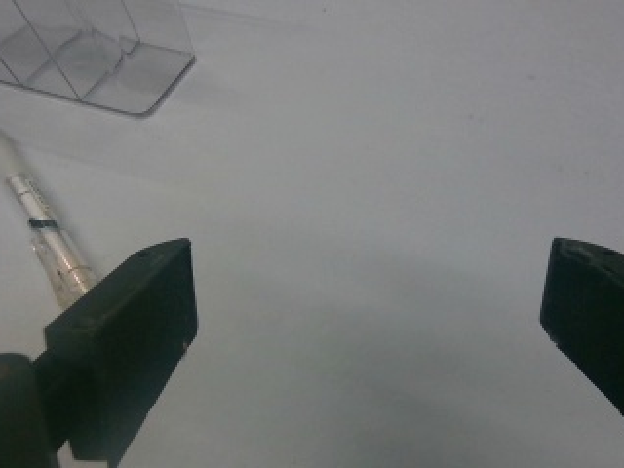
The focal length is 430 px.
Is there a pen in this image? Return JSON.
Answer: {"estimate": true}
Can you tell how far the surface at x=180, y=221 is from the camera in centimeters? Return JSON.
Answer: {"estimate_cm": 19.5}
